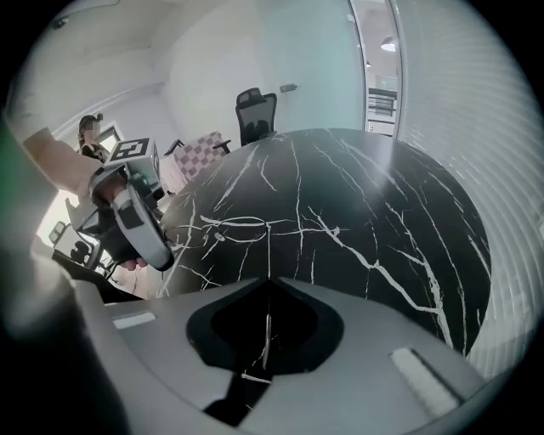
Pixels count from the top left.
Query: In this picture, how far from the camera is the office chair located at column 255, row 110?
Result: Around 1.184 m.
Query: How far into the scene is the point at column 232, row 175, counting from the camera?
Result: It's roughly 0.341 m from the lens.
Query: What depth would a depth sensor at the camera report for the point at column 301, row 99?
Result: The point at column 301, row 99 sits about 1.169 m away.
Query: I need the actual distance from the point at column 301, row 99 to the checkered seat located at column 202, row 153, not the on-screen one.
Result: approx 1.272 m
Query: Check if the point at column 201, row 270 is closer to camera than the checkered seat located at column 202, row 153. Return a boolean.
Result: True
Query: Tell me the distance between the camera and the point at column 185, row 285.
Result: 0.145 m.
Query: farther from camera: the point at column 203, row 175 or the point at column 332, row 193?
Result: Probably the point at column 203, row 175.
